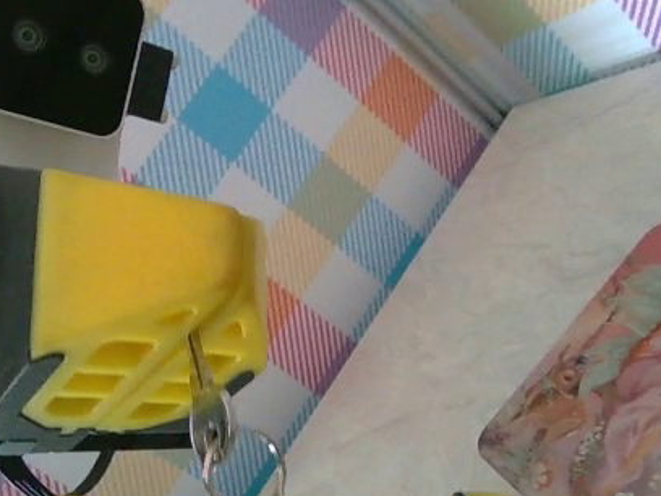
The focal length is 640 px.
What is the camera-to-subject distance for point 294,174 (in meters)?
0.832

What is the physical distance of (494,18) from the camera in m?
0.800

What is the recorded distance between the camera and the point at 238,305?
4.23 inches

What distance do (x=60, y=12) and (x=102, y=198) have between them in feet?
0.278

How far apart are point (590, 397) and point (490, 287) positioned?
305 mm

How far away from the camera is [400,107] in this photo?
2.937ft

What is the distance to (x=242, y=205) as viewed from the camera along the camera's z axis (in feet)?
2.637

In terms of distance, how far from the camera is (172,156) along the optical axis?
30.26 inches

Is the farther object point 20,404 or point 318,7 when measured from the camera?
point 318,7

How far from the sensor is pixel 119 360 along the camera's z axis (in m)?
0.111

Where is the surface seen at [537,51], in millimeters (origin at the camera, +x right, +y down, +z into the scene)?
(243, -234, 803)

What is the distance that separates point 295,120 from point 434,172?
8.47 inches

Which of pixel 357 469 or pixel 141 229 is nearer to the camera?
pixel 141 229

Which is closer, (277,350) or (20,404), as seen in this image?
(20,404)

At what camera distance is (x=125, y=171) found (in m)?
0.747

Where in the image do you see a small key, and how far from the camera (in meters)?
(201, 383), 0.123 meters

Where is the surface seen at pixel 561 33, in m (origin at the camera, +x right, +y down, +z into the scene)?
(0.256, -0.239, 0.757)
